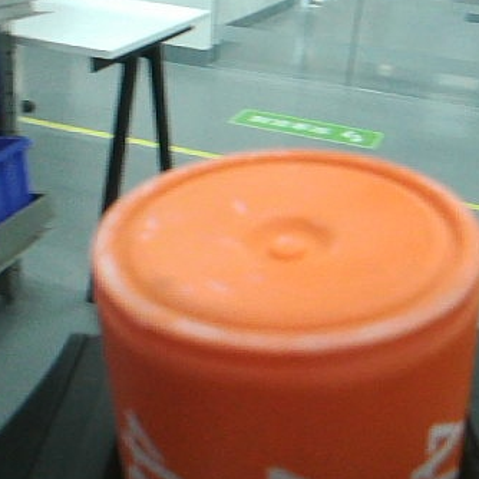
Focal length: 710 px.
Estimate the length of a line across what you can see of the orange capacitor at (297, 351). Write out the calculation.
Real size ≈ 4.0 cm
Opposite edges: (103, 351), (473, 351)
Size in pixels = 473 − 103 = 370 px
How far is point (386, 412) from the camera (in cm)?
7.0
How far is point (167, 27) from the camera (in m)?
2.060
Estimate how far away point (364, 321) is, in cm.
6.9
